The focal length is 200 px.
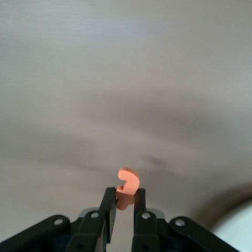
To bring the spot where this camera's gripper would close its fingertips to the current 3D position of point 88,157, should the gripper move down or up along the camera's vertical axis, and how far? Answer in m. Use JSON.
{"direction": "up", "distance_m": 0.026}

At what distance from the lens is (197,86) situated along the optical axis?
7.74 inches

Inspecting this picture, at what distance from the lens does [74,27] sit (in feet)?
0.623

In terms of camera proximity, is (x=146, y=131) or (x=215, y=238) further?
(x=146, y=131)

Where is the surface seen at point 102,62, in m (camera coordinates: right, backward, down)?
(-0.023, -0.197, -0.061)

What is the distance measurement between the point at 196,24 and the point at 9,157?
0.770ft

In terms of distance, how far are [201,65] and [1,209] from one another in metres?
0.276

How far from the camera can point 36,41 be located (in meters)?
0.195

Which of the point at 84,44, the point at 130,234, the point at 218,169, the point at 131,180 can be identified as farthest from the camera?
the point at 130,234

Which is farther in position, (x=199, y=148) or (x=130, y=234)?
(x=130, y=234)

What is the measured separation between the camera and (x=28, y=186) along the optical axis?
0.779 feet

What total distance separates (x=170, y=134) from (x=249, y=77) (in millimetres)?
95

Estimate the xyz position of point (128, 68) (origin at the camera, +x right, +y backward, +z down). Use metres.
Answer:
(0.003, -0.196, -0.056)

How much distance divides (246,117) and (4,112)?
0.250 m

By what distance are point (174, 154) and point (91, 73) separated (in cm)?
12.0

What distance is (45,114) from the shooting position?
0.214 metres

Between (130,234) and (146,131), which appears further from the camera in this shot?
(130,234)

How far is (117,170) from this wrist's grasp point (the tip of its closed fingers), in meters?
0.064

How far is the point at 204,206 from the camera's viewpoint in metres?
0.231

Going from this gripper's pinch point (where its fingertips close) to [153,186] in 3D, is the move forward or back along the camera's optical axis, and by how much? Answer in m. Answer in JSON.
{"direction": "forward", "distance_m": 0.064}

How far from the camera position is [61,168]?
0.752 feet

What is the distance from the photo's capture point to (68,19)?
0.618 ft

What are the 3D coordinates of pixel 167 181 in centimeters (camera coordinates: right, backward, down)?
(4.7, -22.5, 6.2)

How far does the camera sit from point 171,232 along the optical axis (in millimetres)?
106

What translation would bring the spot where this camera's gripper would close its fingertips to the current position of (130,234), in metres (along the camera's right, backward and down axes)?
(0.006, -0.083, 0.072)

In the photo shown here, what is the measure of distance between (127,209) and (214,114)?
0.146 metres

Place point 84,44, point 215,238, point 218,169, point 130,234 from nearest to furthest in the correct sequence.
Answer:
1. point 215,238
2. point 84,44
3. point 218,169
4. point 130,234
